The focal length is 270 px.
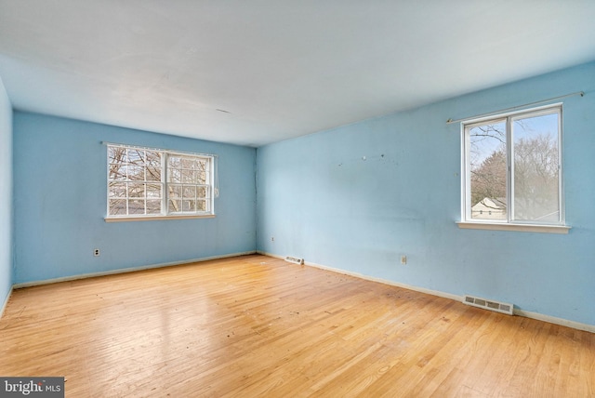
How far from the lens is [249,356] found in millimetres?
2102

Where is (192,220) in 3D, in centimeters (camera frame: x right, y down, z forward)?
(-210, 44, 548)

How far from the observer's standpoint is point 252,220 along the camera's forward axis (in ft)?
21.1

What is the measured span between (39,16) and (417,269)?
441 centimetres

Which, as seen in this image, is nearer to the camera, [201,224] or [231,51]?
[231,51]

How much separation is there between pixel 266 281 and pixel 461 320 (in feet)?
8.31

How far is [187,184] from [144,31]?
3763 millimetres

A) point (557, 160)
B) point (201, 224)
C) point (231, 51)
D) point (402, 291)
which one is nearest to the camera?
point (231, 51)

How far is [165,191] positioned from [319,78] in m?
3.76

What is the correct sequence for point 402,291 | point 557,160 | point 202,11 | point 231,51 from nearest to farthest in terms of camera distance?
point 202,11 → point 231,51 → point 557,160 → point 402,291

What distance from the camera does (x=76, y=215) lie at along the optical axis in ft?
13.9

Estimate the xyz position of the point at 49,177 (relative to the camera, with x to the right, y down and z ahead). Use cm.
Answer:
(-366, -32, 404)

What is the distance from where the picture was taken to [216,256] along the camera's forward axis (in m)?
5.79

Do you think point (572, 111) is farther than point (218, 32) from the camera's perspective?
Yes

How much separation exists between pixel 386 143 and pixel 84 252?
496 cm

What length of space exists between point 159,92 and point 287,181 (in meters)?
3.00

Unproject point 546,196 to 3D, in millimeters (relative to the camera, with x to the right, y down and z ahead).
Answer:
(2554, -24, 2807)

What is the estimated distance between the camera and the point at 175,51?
232cm

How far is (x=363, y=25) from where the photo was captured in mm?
1984

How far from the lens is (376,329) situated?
101 inches

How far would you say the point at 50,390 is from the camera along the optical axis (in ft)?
5.64

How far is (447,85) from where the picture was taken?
3.01 metres

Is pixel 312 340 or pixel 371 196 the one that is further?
pixel 371 196
